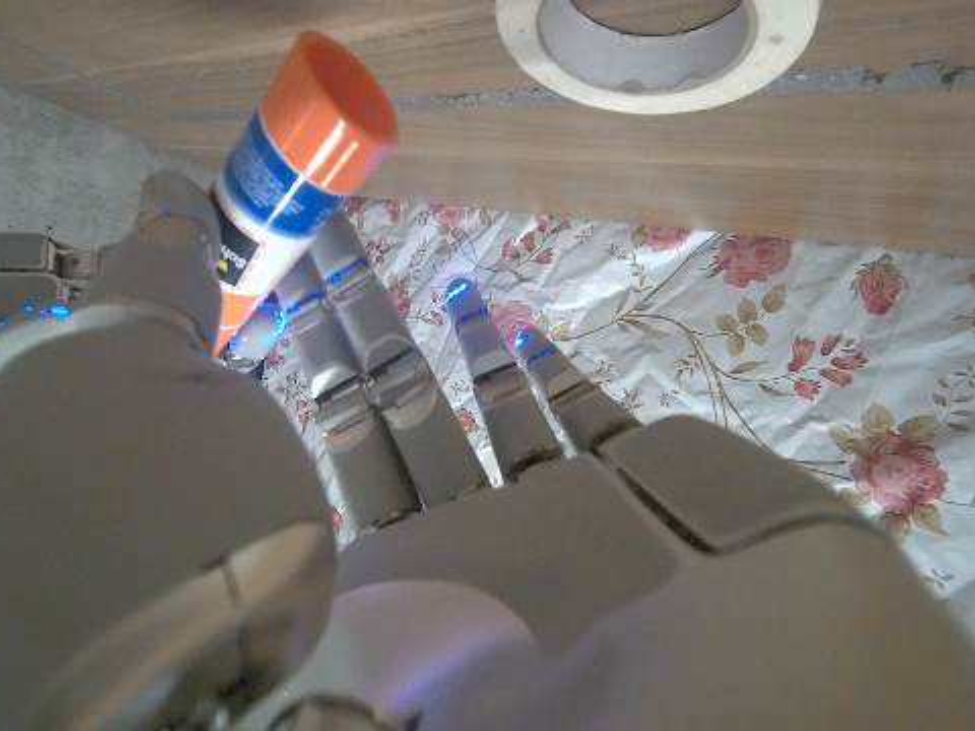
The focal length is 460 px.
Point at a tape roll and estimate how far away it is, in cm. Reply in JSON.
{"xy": [636, 74], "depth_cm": 21.0}
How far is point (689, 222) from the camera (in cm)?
45.2
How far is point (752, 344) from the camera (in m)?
0.433
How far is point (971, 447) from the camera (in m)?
0.344
